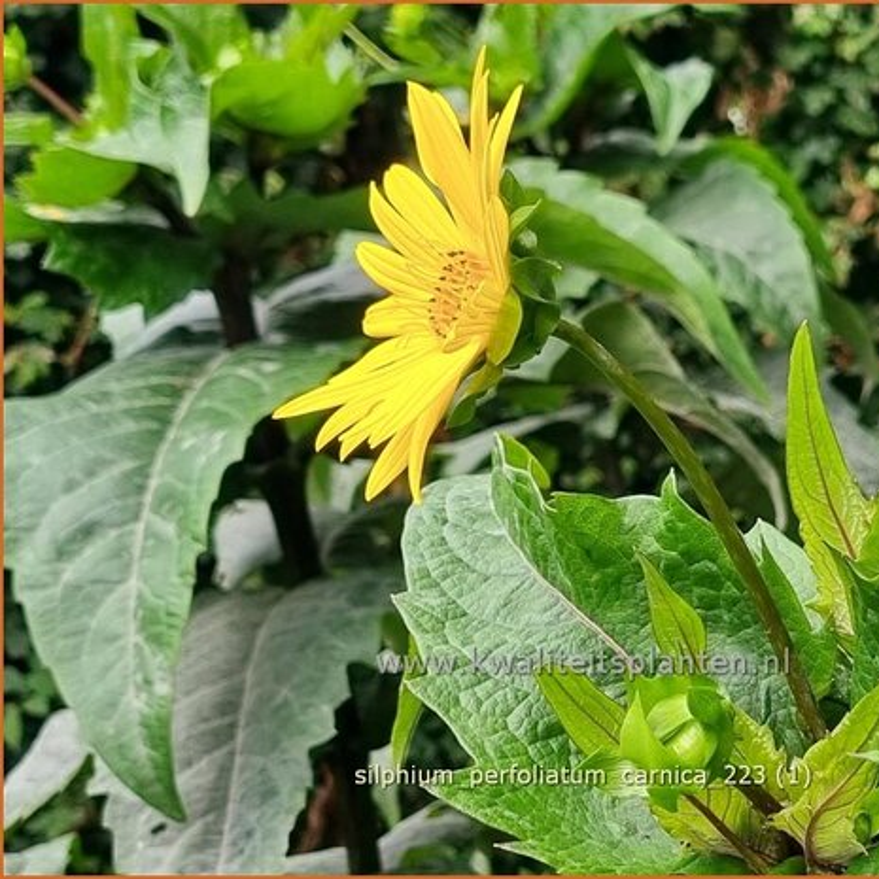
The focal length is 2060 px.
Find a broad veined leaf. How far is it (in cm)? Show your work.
Pixel: (562, 611)
Endpoints: (520, 467), (611, 868)
Span in pixels = √((611 - 520)² + (868 - 467)²) = 411 px
Actual span ≈ 6.7 cm
Depth = focal length × actual span / span in pixels = 2060 × 6.7 / 411 = 33.6 cm
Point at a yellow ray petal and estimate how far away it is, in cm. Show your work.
Pixel: (445, 154)
Endpoints: (416, 84), (475, 233)
Span in pixels = √((475 - 416)² + (233 - 84)²) = 160 px
Actual span ≈ 2.5 cm
Depth = focal length × actual span / span in pixels = 2060 × 2.5 / 160 = 32.2 cm
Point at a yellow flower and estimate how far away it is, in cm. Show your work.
Pixel: (428, 290)
Endpoints: (367, 498), (481, 51)
Span in pixels = √((481 - 367)² + (498 - 51)²) = 461 px
Actual span ≈ 7.3 cm
Depth = focal length × actual span / span in pixels = 2060 × 7.3 / 461 = 32.6 cm
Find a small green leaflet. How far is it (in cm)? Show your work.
Pixel: (821, 486)
Endpoints: (798, 331), (847, 630)
Span in pixels = √((847 - 798)² + (630 - 331)²) = 303 px
Actual span ≈ 4.9 cm
Depth = focal length × actual span / span in pixels = 2060 × 4.9 / 303 = 33.3 cm
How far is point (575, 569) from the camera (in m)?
0.34
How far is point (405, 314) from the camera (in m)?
0.34
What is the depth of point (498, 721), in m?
0.33
